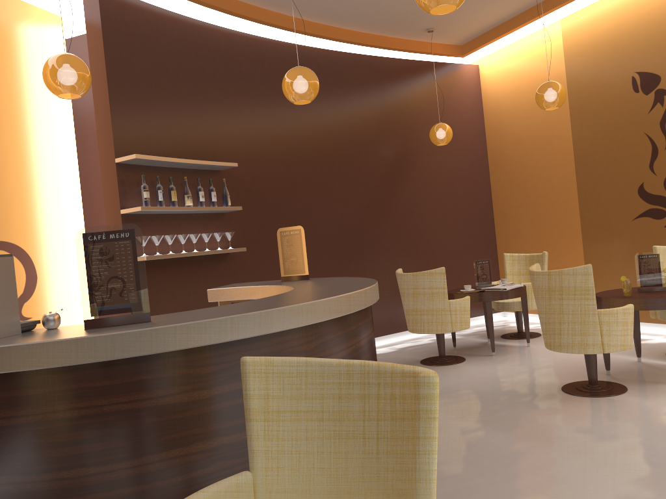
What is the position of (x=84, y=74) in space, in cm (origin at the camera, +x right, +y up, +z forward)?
(-162, 115, 377)

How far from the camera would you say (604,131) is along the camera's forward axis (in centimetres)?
683

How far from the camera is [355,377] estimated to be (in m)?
1.72

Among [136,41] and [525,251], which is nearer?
[136,41]

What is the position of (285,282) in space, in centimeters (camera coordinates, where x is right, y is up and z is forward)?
(-35, -25, 425)

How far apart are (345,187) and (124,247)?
16.6ft

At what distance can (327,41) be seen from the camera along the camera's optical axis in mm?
7195

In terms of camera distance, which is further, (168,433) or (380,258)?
(380,258)

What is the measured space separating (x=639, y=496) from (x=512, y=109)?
6.28m

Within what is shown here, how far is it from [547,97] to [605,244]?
222cm

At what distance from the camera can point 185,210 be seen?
530cm

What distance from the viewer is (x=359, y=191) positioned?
7.41 metres

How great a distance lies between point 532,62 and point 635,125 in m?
1.79

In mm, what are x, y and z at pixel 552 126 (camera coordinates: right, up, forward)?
(2853, 1602, 7497)

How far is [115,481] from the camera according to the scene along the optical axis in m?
2.16

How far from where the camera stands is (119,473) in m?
2.17

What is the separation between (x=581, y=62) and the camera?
7018mm

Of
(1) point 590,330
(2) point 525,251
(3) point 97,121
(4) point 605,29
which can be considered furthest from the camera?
(2) point 525,251

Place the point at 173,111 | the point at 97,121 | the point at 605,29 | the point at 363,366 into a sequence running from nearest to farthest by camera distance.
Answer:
the point at 363,366 → the point at 97,121 → the point at 173,111 → the point at 605,29

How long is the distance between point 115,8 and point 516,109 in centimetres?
533

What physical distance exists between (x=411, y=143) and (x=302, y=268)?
412cm

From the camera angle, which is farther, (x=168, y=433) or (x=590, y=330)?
(x=590, y=330)

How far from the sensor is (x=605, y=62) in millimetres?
6741
